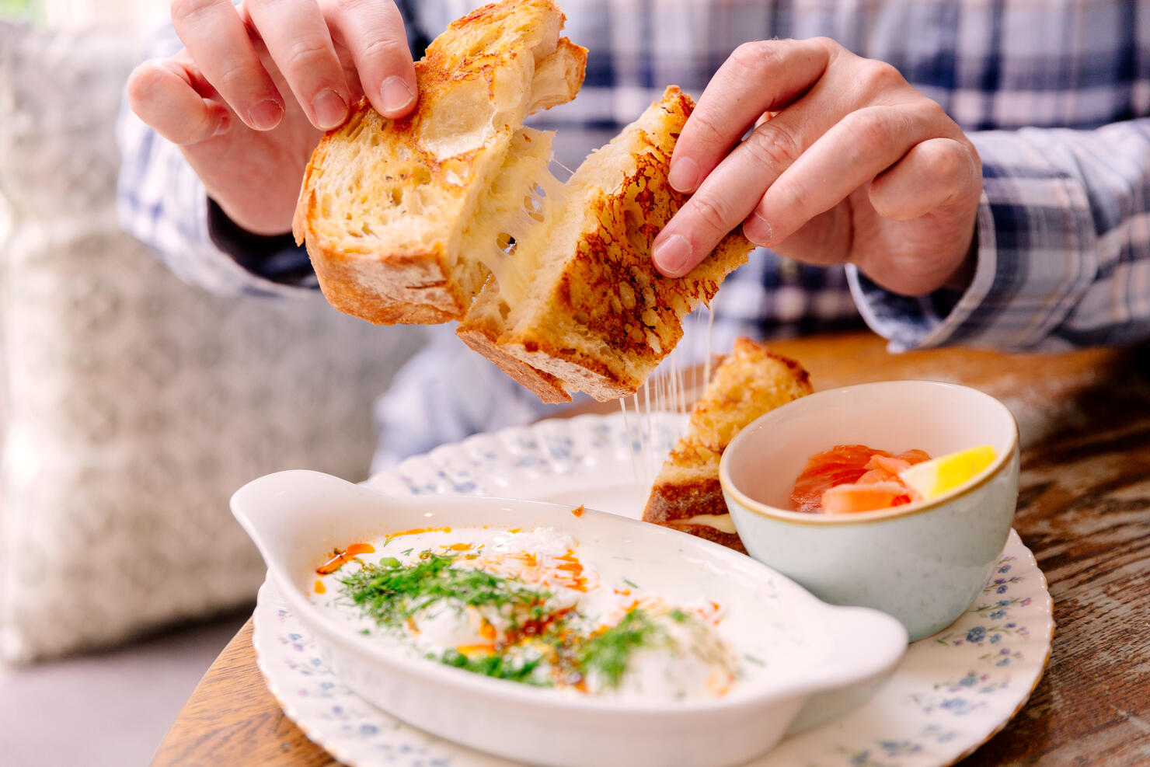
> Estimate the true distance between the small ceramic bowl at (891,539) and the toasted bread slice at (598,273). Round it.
15 cm
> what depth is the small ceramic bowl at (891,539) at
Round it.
41 cm
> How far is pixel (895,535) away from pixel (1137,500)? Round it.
19 cm
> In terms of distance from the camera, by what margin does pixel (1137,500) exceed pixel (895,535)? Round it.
13 cm
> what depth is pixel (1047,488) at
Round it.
55 cm
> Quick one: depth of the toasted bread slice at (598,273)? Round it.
47 cm
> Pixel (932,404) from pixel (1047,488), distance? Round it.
10 cm
